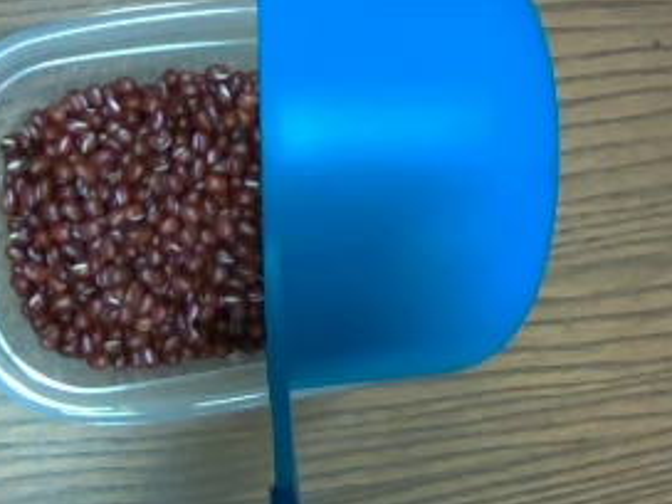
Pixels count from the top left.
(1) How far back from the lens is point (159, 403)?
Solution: 22.8 centimeters
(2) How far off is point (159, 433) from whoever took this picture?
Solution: 29.7 centimeters
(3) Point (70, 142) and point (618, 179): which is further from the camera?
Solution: point (618, 179)
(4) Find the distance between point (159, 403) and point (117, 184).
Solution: 7.1 centimeters
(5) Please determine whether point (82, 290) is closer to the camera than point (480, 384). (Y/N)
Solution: Y
